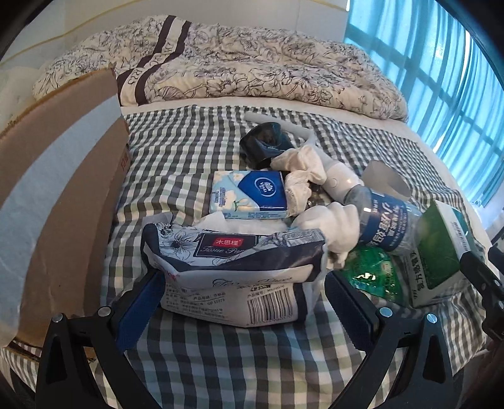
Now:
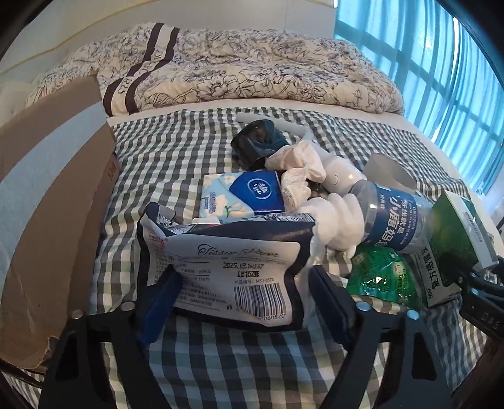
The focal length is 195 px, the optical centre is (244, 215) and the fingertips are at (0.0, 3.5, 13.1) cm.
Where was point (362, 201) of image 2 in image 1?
[357, 204]
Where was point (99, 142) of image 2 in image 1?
[115, 135]
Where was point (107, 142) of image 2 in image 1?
[122, 133]
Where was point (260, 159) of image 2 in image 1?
[266, 159]
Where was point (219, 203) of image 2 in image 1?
[228, 198]
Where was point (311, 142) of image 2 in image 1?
[314, 146]
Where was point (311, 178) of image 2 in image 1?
[312, 180]
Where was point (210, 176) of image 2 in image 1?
[220, 173]
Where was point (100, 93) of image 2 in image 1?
[117, 85]
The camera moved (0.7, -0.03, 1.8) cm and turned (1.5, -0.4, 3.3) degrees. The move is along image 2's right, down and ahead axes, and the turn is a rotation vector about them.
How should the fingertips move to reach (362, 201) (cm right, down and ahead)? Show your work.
Match in image 1: (357, 204)
Lens distortion: too large to triangulate
Depth by eye ~ 14.4 cm
Right of the camera ~ 10.1 cm
Down from the camera ~ -1.3 cm
Offset = (right, down, depth) - fingertips = (10.1, -1.3, 14.4) - (0.0, 3.5, 13.1) = (10.1, -4.8, 1.3) cm
Is that point where the fingertips would close? no
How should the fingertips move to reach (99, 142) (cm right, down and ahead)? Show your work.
Match in image 1: (115, 135)
Lens distortion: too large to triangulate
Depth by eye ~ 15.8 cm
Right of the camera ~ -15.9 cm
Down from the camera ~ -8.1 cm
Offset = (right, down, depth) - fingertips = (-15.9, -8.1, 15.8) - (0.0, 3.5, 13.1) = (-15.9, -11.6, 2.7) cm
Is that point where the fingertips would close? no
